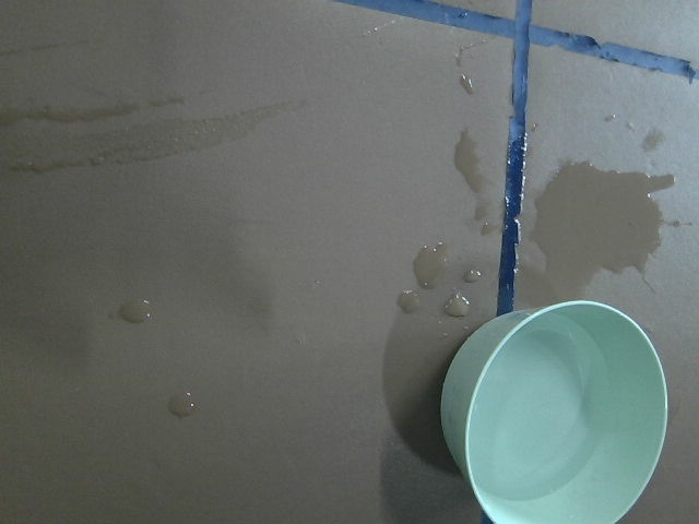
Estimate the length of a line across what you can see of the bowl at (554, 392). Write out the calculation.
True span ~ 11.7 cm
Edges: (441, 412), (666, 412)
Span in the image = 666 - 441 = 225 px
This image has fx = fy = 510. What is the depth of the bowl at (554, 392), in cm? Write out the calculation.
Depth = focal length * true span / span in the image = 510 * 11.7 / 225 = 26.5 cm
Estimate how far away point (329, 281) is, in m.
0.247
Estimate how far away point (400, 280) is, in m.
0.259
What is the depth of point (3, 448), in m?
0.206
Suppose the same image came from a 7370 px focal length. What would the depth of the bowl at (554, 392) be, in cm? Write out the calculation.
Depth = focal length * true span / span in the image = 7370 * 11.7 / 225 = 383.2 cm
